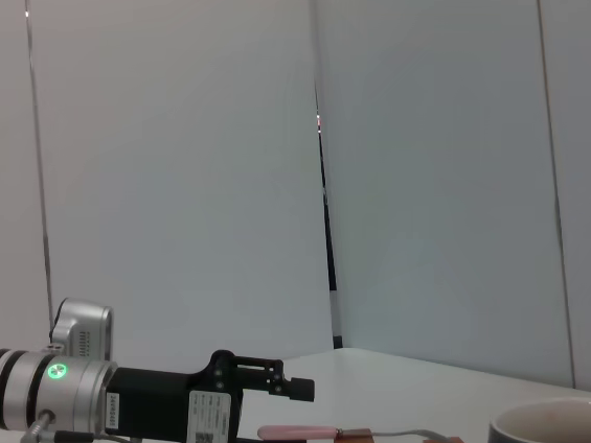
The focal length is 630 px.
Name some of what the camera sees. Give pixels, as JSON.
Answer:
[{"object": "pink handle", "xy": [295, 432]}]

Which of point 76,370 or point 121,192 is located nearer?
point 76,370

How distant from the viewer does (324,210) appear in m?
0.99

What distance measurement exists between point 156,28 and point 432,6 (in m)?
0.37

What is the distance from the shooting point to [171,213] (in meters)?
0.87

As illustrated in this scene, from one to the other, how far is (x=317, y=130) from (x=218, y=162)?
0.18m

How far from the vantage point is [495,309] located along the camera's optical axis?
0.75 metres

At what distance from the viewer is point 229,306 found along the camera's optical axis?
2.954ft

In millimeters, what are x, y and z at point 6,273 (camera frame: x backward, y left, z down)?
(-768, 343, 62)

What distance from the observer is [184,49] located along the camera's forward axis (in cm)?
88.9

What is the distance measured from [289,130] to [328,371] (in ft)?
1.20

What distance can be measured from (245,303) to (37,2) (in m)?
0.47

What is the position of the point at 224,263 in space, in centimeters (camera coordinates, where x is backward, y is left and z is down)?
(-90.0, 10.1, 6.0)

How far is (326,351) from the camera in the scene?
97.4cm

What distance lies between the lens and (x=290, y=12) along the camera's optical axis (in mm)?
977

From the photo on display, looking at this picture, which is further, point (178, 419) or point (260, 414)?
point (260, 414)

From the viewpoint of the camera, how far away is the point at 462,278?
0.79 meters
